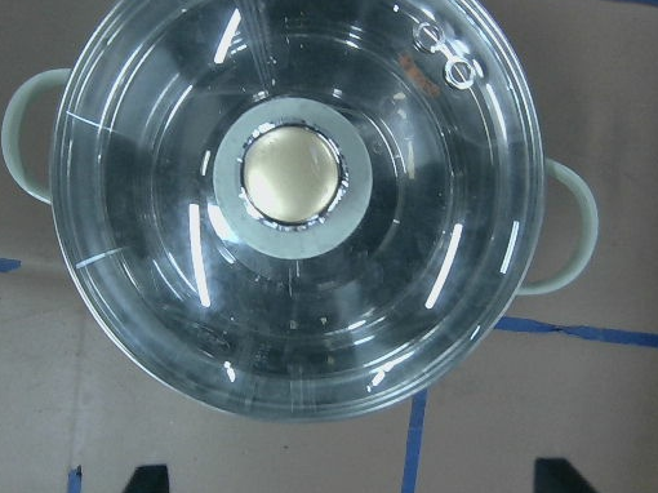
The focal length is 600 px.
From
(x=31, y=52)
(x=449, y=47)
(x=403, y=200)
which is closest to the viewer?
(x=449, y=47)

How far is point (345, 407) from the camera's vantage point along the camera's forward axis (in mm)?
305

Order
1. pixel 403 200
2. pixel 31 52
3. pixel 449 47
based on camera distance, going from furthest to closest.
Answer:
pixel 31 52 > pixel 403 200 > pixel 449 47

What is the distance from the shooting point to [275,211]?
0.24 m

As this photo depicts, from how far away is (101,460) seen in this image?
0.43 meters

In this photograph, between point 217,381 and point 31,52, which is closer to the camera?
point 217,381

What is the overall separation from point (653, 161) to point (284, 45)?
10.72 inches

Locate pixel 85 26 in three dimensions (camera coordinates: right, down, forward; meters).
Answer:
(-0.173, -0.156, 0.422)

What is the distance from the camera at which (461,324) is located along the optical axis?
1.013ft

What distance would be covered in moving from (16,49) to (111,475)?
1.042 feet

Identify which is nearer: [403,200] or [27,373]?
[403,200]

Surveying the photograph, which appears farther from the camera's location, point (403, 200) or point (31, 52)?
point (31, 52)

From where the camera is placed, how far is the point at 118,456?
1.429ft

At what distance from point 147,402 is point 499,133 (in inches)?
12.06

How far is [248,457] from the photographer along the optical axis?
0.44 meters

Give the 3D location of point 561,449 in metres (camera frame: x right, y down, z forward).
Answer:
(0.170, 0.149, 0.443)

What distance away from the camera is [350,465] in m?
0.44

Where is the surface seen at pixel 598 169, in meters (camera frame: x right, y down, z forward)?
(0.190, -0.054, 0.435)

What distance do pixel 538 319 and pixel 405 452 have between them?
13.7cm

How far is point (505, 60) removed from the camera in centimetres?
29.5

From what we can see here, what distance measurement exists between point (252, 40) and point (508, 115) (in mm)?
155

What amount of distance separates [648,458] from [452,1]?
0.36 meters

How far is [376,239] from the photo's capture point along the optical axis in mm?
396
